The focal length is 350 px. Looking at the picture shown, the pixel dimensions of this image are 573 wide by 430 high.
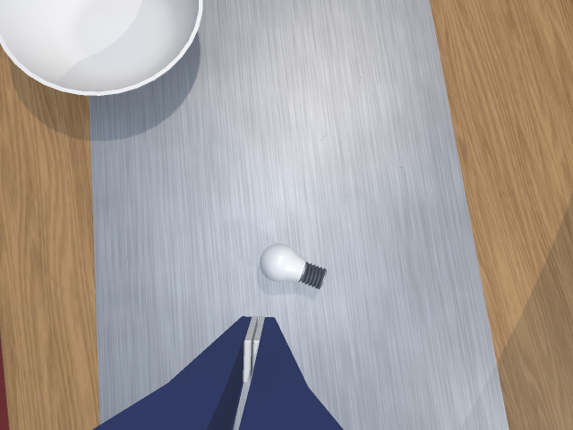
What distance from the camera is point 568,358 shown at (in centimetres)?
27.9

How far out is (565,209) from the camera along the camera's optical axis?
29.7 cm

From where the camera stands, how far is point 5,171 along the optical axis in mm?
272

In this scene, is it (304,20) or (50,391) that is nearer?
(50,391)

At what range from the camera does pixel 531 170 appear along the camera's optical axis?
11.83 inches

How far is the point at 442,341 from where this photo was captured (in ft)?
0.899

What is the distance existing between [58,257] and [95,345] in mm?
72

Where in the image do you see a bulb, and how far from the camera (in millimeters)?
(289, 267), 249 millimeters

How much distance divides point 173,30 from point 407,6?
0.210 meters

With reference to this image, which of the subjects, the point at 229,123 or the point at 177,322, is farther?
the point at 229,123

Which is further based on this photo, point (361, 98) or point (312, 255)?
point (361, 98)

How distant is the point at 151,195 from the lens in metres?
0.276

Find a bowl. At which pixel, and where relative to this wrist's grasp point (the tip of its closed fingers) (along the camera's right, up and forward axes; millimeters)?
(98, 41), offset (-145, 192, 147)

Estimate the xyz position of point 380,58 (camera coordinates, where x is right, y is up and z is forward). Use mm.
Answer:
(83, 138, 306)

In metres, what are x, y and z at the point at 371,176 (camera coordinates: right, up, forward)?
(0.071, 0.032, 0.290)

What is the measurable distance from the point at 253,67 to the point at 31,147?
0.626 ft

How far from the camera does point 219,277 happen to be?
0.270 meters

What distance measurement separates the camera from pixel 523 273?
0.287 meters
